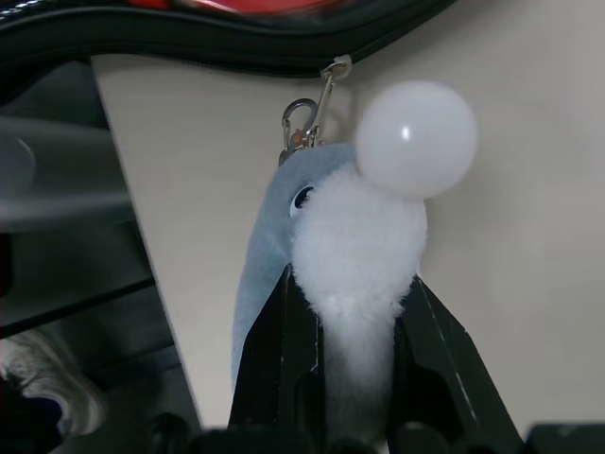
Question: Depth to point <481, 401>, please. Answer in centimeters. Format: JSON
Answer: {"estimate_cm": 5.8}

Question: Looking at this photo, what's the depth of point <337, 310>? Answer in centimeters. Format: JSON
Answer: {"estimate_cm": 6.6}

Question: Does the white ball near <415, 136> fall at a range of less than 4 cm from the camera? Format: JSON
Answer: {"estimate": false}

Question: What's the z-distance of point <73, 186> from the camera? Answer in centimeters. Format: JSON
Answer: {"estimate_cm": 33.3}

